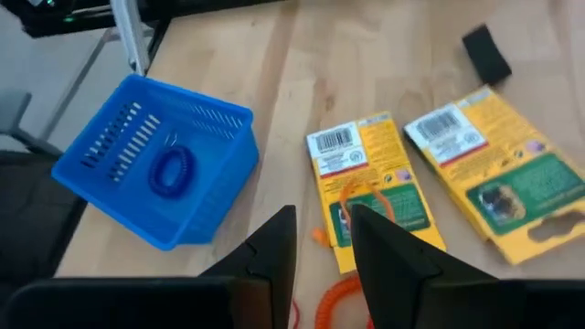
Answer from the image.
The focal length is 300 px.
For moving the green label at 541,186 to the blue basket at 155,115, state the direction in the image: up or down.
Answer: up
Going by the image alone, is the green label on the right or the left of the blue basket at 155,115?
Answer: right
What is the depth of the green label relative to the blue basket at 155,115, as seen from the camera: closer or farther?
Answer: closer
